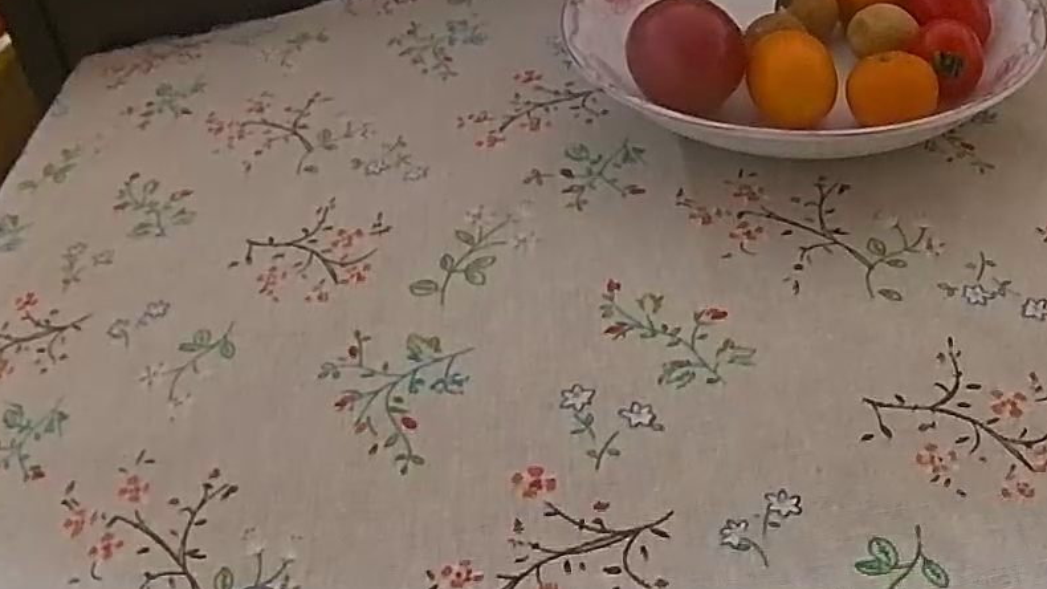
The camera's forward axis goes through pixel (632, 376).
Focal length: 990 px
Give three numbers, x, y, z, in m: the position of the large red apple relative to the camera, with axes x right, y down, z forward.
(0.022, -0.109, 0.321)

